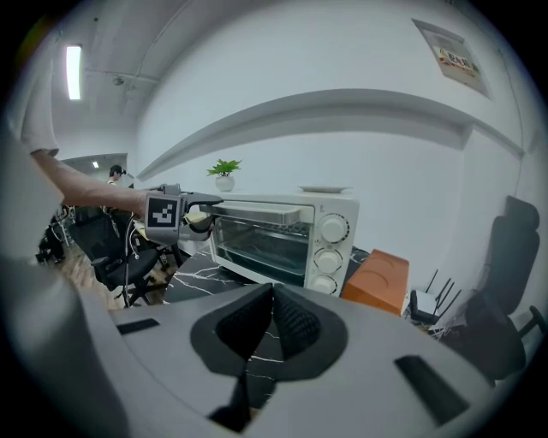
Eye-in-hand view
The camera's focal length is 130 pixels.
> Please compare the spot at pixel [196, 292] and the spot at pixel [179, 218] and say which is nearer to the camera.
It looks like the spot at pixel [179, 218] is nearer.
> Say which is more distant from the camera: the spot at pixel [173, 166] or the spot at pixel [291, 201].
Farther: the spot at pixel [173, 166]
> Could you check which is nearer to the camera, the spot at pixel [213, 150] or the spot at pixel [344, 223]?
The spot at pixel [344, 223] is closer to the camera.
